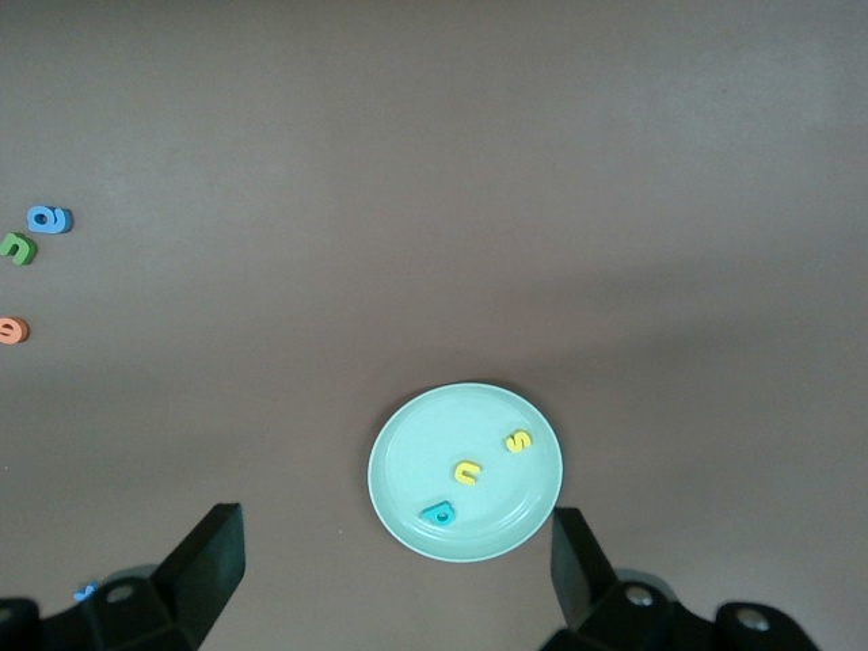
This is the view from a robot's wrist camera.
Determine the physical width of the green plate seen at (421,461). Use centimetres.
I'd put it at 19.8 cm.
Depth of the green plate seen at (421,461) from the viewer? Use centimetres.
Looks like 54.6 cm.
